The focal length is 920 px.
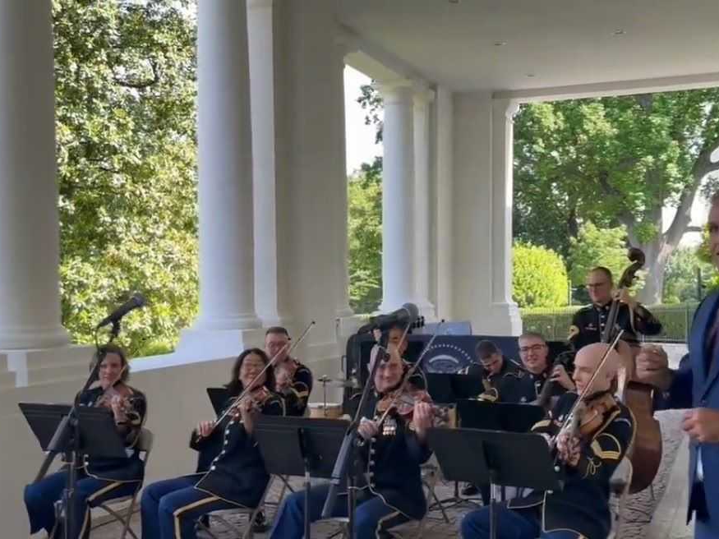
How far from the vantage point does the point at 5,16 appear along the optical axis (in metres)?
6.17

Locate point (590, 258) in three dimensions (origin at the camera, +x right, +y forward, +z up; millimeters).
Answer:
(7340, 29149, 352)

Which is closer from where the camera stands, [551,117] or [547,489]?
[547,489]

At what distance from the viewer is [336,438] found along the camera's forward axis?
439cm

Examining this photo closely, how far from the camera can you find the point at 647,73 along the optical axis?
14812 millimetres

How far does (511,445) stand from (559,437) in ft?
0.68

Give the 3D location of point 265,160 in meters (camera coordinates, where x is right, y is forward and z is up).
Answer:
(-0.97, 9.47, 1.12)

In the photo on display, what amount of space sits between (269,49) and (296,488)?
471 cm

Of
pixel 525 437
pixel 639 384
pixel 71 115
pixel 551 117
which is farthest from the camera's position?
pixel 551 117

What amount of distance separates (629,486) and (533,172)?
24462 millimetres

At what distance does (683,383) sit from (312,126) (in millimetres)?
7479

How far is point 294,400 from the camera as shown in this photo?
18.4 ft

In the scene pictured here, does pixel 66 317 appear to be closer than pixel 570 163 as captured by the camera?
Yes

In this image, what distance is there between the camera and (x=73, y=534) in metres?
4.72

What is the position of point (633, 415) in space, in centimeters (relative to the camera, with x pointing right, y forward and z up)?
(118, 396, -63)

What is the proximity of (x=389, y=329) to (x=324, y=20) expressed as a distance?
553 centimetres

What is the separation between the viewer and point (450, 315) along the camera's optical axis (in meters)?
16.5

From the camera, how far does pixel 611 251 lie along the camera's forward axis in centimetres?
2935

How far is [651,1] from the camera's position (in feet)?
34.5

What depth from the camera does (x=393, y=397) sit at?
16.1 ft

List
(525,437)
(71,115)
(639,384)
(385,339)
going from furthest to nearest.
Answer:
1. (71,115)
2. (385,339)
3. (639,384)
4. (525,437)

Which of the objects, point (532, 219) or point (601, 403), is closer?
point (601, 403)

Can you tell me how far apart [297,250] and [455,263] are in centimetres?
718
